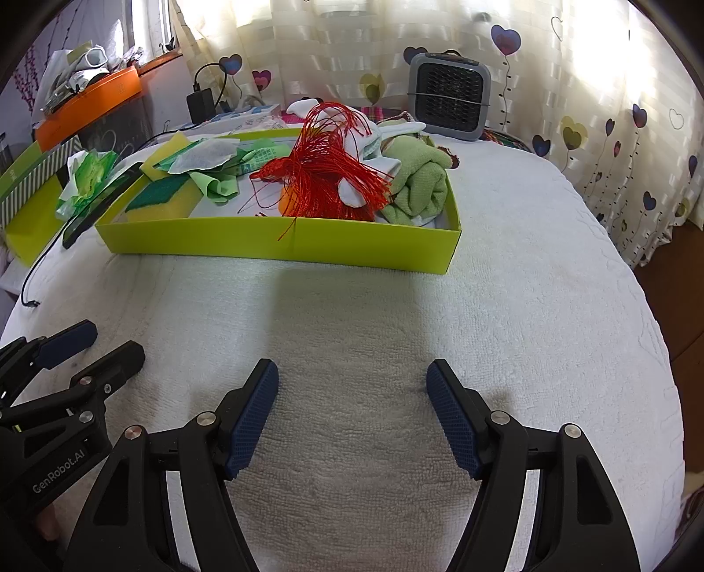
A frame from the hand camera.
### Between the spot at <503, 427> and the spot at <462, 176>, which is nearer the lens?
Closer: the spot at <503, 427>

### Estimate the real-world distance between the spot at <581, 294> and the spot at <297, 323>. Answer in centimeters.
That's roughly 20.1 cm.

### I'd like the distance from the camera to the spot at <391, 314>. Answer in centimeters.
13.8 cm or so.

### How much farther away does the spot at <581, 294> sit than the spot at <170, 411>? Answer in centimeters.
My estimate is 4.3 cm.

